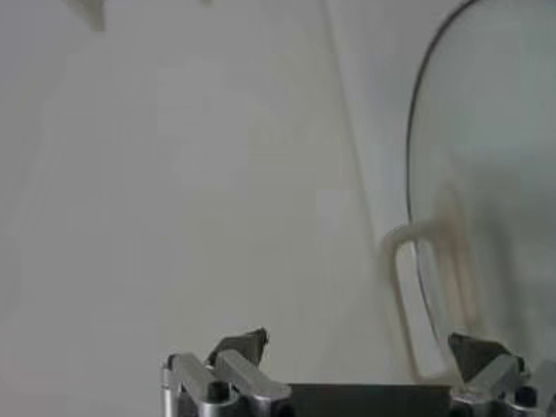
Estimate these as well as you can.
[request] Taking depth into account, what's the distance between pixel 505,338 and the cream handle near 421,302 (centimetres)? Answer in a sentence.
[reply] The real-world distance between pixel 505,338 and the cream handle near 421,302 is approximately 13.5 centimetres.
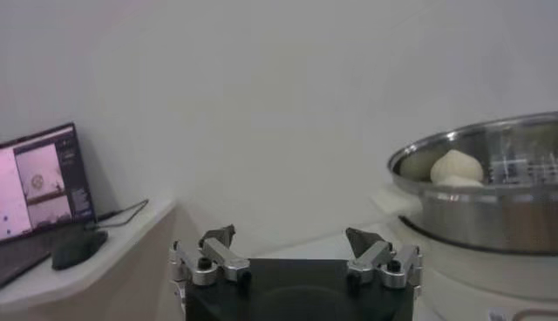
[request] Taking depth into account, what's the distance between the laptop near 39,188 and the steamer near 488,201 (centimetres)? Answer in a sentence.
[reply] The real-world distance between the laptop near 39,188 and the steamer near 488,201 is approximately 91.3 centimetres.
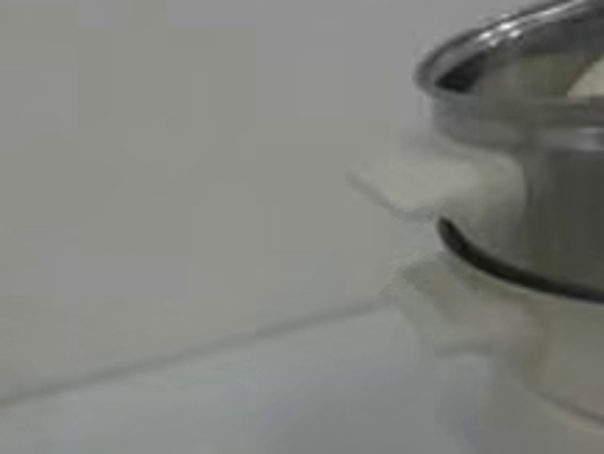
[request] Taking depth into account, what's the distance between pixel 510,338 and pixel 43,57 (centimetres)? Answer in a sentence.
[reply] The real-world distance between pixel 510,338 and pixel 43,57 is approximately 40.7 centimetres.
